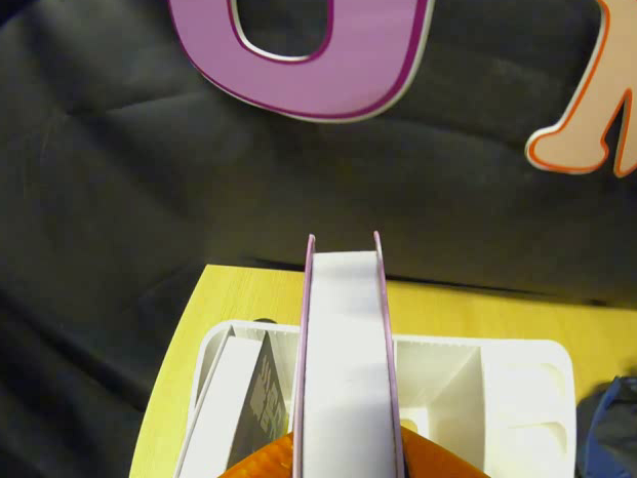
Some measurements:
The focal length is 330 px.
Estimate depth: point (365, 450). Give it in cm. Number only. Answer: 8.5
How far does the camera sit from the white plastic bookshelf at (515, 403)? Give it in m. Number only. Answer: 0.226
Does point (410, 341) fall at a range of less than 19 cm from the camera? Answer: no
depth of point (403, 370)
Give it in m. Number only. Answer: 0.309
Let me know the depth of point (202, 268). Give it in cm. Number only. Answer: 56.5
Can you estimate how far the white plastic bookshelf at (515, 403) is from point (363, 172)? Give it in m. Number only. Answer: 0.312
